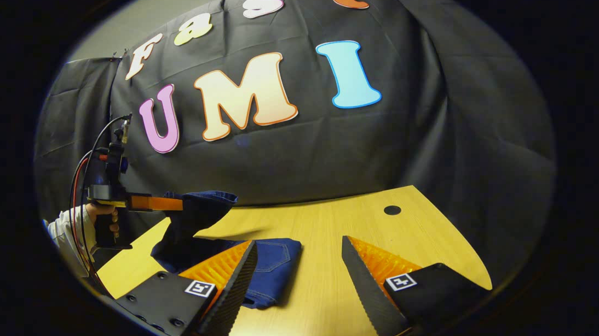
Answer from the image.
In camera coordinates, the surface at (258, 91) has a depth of 0.525 meters.
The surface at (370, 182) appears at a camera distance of 0.600 meters.
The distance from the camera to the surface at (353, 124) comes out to 0.528 meters.
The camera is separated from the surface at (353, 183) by 0.602 meters.
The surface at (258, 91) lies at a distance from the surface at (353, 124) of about 0.339 meters.
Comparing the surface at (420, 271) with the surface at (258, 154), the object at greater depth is the surface at (258, 154).
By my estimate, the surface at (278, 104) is 0.531 meters from the camera.
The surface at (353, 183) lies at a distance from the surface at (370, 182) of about 0.066 meters.
